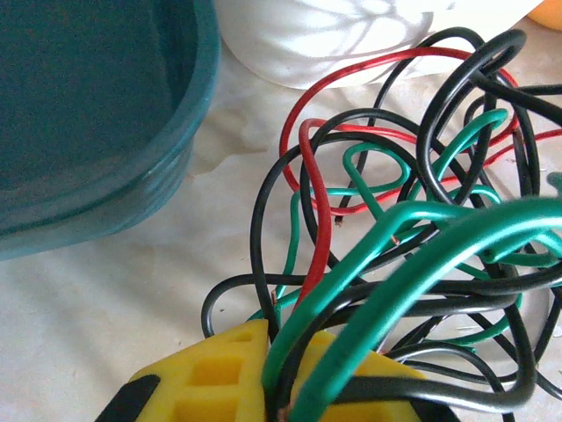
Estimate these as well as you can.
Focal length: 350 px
Give me the direct distance from the spot at (118, 26) to the spot at (177, 387).
[A] 93 mm [B] 159 mm
[B] 159 mm
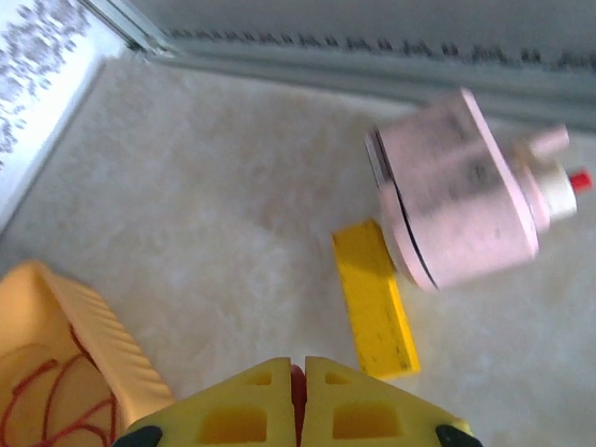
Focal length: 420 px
Give me the direct distance from the spot at (158, 270) to the spot at (261, 35).
[A] 131 mm [B] 276 mm
[B] 276 mm
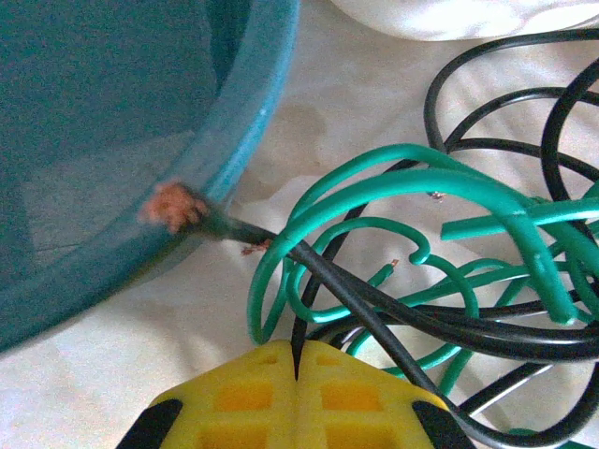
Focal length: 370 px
Give me the direct distance from the spot at (138, 63) to the spot at (492, 308).
[A] 51 mm [B] 122 mm [C] 79 mm [D] 33 mm
[B] 122 mm
